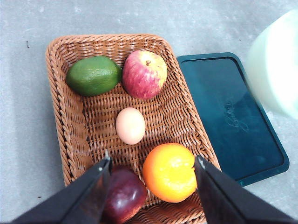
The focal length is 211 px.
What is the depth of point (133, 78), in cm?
31.8
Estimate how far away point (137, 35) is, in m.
0.361
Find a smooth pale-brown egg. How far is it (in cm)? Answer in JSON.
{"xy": [130, 125], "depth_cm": 30.5}
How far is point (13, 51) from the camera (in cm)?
35.6
